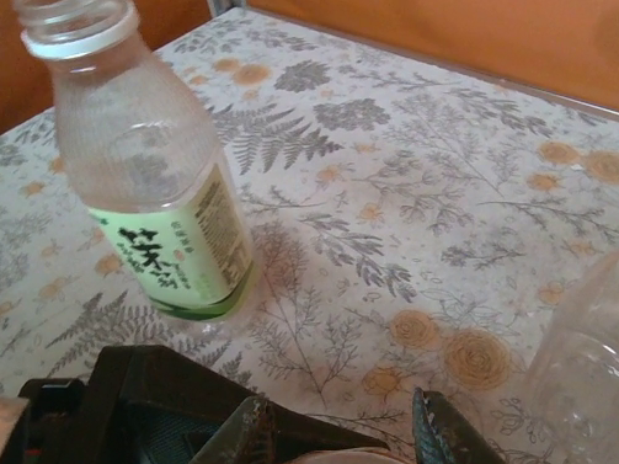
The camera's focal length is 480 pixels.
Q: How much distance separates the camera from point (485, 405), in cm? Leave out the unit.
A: 24.8
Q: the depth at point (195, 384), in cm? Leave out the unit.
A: 13.2
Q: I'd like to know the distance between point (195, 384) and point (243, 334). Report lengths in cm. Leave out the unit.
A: 17.1
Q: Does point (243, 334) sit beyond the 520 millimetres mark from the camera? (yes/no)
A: no
